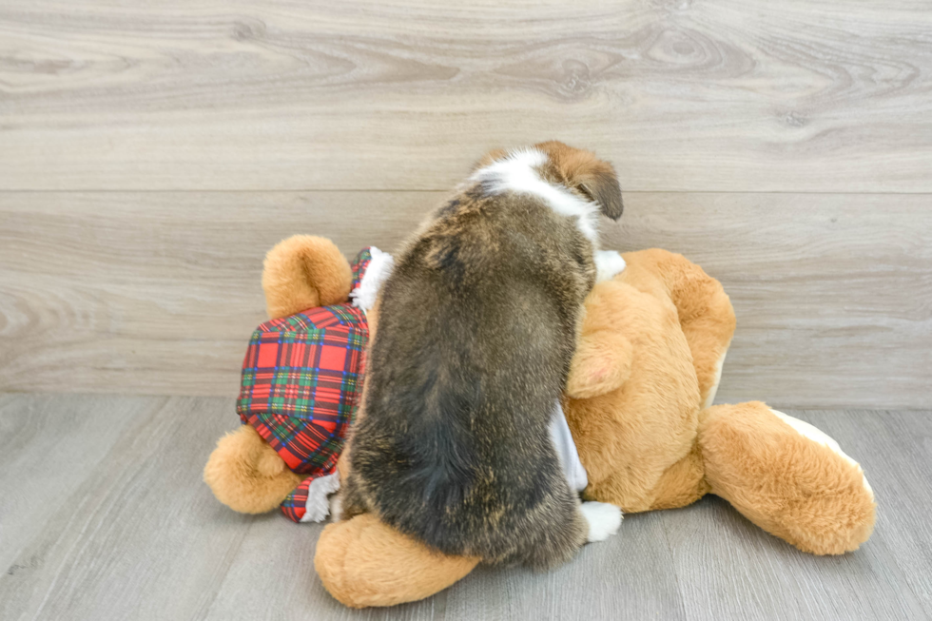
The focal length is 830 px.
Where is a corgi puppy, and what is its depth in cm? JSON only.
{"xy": [486, 361], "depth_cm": 46.4}
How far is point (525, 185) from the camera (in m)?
0.51
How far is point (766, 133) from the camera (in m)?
0.58
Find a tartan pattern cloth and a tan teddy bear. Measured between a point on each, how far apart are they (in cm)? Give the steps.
Tartan pattern cloth: pixel (306, 385), depth ≈ 54.6 cm
Tan teddy bear: pixel (631, 440), depth ≈ 52.0 cm
Difference in the image plane ≈ 21.2 cm
Depth difference = 54.6 - 52.0 = 2.6 cm
Straight-line distance = √(difference in the image plane² + depth difference²) = √(21.2² + 2.6²) = 21.4 cm
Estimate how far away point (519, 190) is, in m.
0.50
